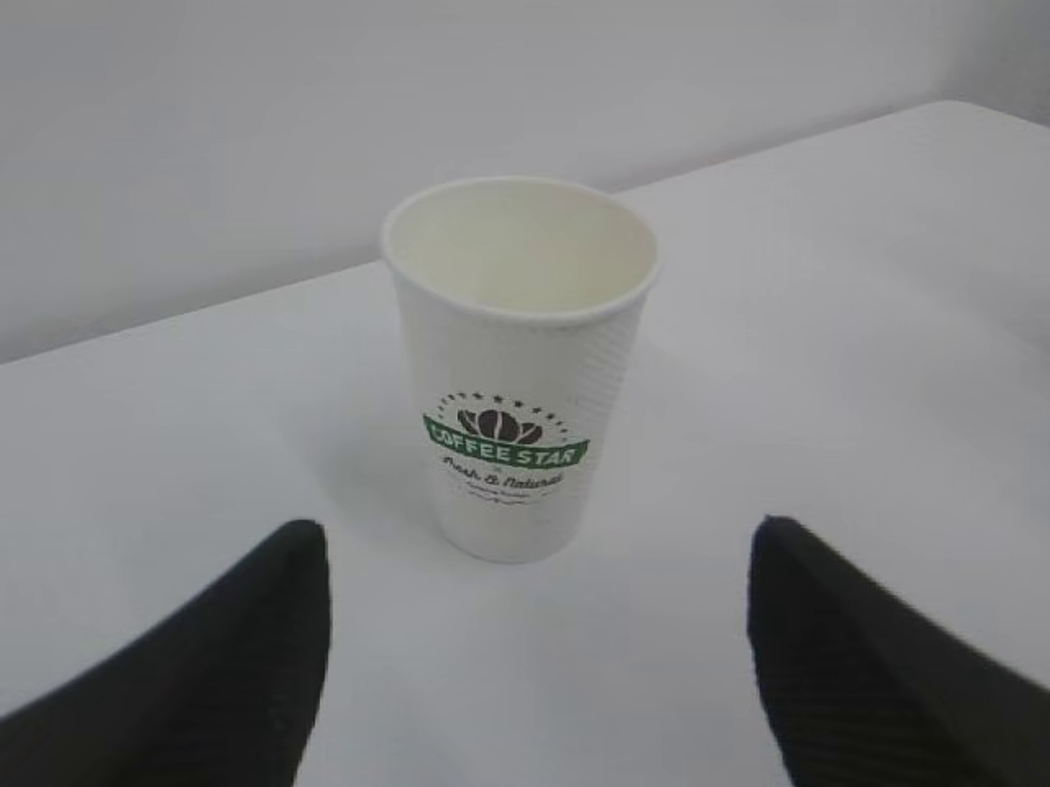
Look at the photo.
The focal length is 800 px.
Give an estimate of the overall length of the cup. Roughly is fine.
End to end, the cup spans about 128 mm.
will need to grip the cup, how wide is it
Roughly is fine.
The estimated width of the cup is 69 mm.
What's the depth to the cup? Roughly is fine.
Looking through the camera, the cup is about 220 mm away.
